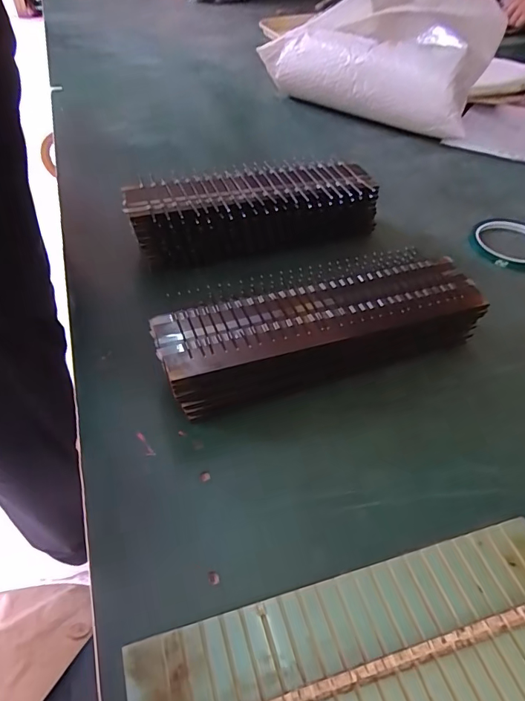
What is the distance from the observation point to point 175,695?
0.224 metres

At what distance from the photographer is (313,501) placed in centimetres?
30.6

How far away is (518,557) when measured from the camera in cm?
28.5

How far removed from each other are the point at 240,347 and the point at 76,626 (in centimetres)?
29.3

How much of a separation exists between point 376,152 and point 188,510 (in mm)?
613

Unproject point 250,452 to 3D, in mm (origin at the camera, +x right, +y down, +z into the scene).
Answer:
(-10, 77, 324)

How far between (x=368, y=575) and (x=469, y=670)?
6.6cm

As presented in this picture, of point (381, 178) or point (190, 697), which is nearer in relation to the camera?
point (190, 697)

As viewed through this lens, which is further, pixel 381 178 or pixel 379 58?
pixel 379 58

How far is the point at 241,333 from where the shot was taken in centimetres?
33.1

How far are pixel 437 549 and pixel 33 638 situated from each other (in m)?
0.333

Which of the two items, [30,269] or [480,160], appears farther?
[480,160]

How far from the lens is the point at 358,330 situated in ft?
1.117

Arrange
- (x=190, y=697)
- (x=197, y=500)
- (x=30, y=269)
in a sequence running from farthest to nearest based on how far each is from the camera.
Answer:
1. (x=30, y=269)
2. (x=197, y=500)
3. (x=190, y=697)

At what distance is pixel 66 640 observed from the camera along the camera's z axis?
359mm

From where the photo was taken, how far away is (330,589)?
26.4 centimetres

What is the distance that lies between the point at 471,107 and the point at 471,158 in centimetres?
18.7

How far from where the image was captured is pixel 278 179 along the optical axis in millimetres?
492

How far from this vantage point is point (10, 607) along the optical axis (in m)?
0.400

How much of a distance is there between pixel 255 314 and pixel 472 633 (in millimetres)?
245

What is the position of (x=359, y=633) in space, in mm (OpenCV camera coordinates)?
(55, 163, 249)

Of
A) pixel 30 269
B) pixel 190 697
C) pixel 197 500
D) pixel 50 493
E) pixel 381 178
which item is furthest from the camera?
pixel 50 493

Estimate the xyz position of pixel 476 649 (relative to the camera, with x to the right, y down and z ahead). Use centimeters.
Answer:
(11.8, 16.6, 24.4)
